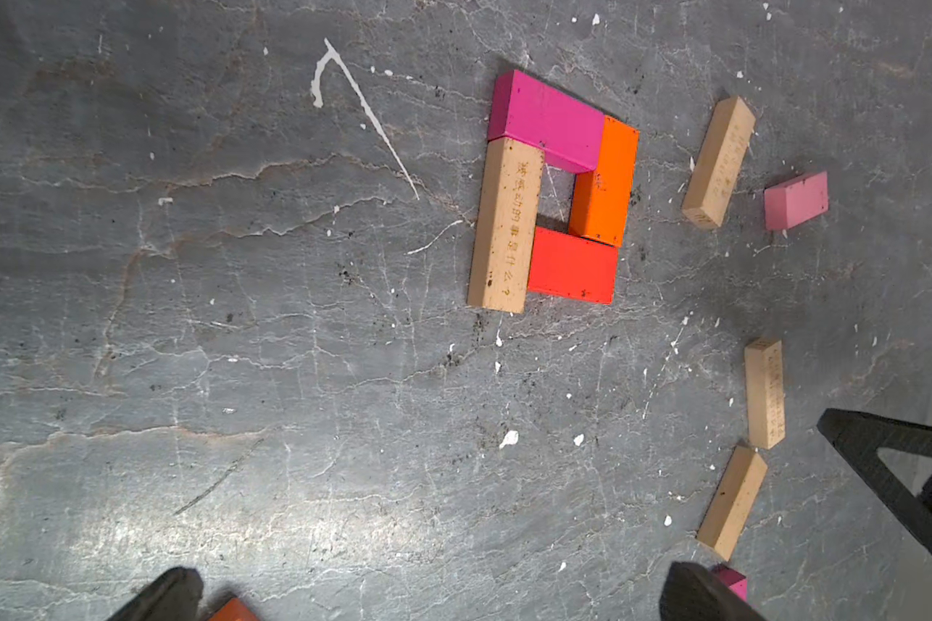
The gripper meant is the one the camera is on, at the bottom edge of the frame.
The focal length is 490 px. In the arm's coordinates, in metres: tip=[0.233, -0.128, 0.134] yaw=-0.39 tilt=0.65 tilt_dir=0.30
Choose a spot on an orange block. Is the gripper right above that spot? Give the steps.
Orange block: pixel (602, 185)
Spot straight below the gripper: (285, 435)
Offset right in the image ≈ 0.163 m
Offset up in the image ≈ 0.107 m
Image right, in the arm's axes = (cos(yaw), sin(yaw)) = (cos(-0.39), sin(-0.39)) = (0.925, -0.380)
Image up, in the arm's axes = (-sin(yaw), cos(yaw)) = (0.380, 0.925)
Move = offset right × image right + offset up × image up = 0.163 × (0.925, -0.380) + 0.107 × (0.380, 0.925) = (0.191, 0.037) m
Goal = tip + move = (0.233, -0.128) + (0.191, 0.037) = (0.424, -0.091) m
Length of the move = √(0.191² + 0.037²) = 0.195 m
Lined up (within 0.02 m)? 0.195 ≥ 0.02, so no
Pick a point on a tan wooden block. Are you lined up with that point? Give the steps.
Tan wooden block: pixel (515, 161)
Spot straight below the gripper: (285, 435)
Offset right in the image ≈ 0.104 m
Offset up in the image ≈ 0.112 m
Image right, in the arm's axes = (cos(yaw), sin(yaw)) = (cos(-0.39), sin(-0.39)) = (0.925, -0.380)
Image up, in the arm's axes = (-sin(yaw), cos(yaw)) = (0.380, 0.925)
Move = offset right × image right + offset up × image up = 0.104 × (0.925, -0.380) + 0.112 × (0.380, 0.925) = (0.139, 0.064) m
Goal = tip + move = (0.233, -0.128) + (0.139, 0.064) = (0.372, -0.064) m
Length of the move = √(0.139² + 0.064²) = 0.153 m
Lined up (within 0.02 m)? 0.153 ≥ 0.02, so no
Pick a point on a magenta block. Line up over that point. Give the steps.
Magenta block: pixel (539, 116)
Spot straight below the gripper: (285, 435)
Offset right in the image ≈ 0.117 m
Offset up in the image ≈ 0.133 m
Image right, in the arm's axes = (cos(yaw), sin(yaw)) = (cos(-0.39), sin(-0.39)) = (0.925, -0.380)
Image up, in the arm's axes = (-sin(yaw), cos(yaw)) = (0.380, 0.925)
Move = offset right × image right + offset up × image up = 0.117 × (0.925, -0.380) + 0.133 × (0.380, 0.925) = (0.159, 0.079) m
Goal = tip + move = (0.233, -0.128) + (0.159, 0.079) = (0.392, -0.049) m
Length of the move = √(0.159² + 0.079²) = 0.178 m
Lined up already (within 0.02 m)? 0.178 ≥ 0.02, so no
